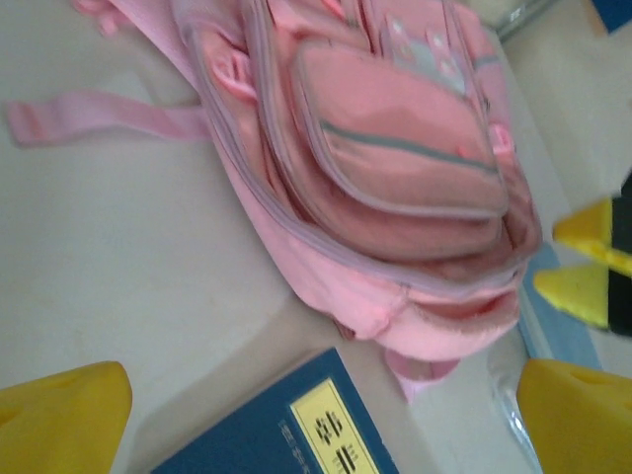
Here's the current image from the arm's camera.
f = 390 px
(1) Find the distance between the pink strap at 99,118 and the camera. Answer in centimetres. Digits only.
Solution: 22.8
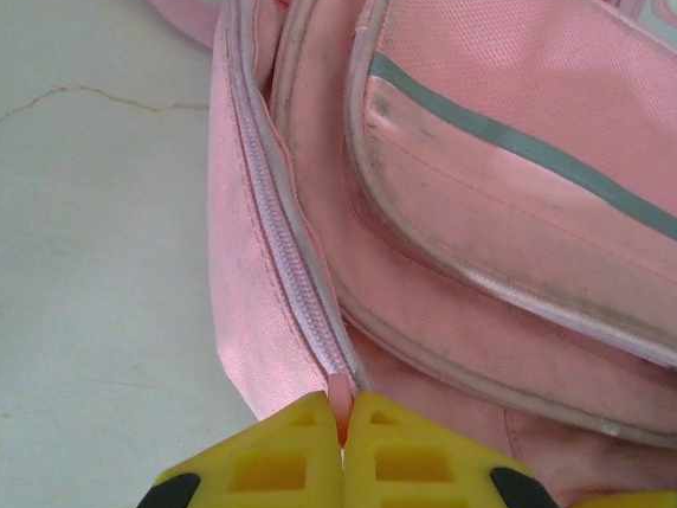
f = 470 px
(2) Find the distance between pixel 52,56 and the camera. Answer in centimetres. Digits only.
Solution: 19.0
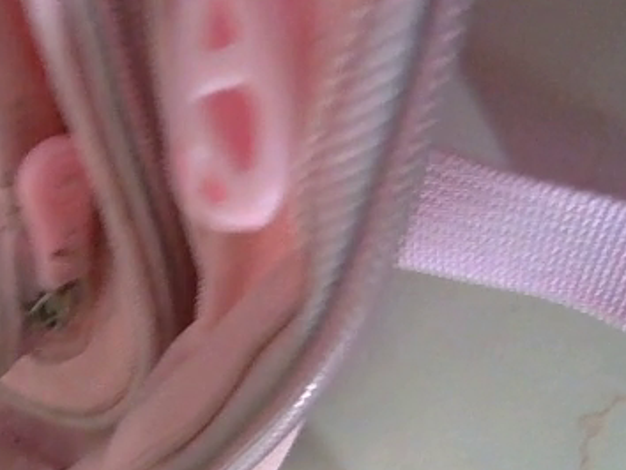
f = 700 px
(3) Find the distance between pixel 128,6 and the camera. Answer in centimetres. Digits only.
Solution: 8.8
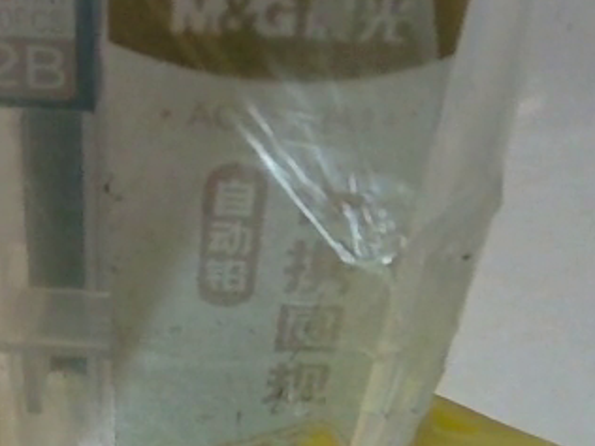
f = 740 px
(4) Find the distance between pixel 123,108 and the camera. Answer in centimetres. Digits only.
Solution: 5.6
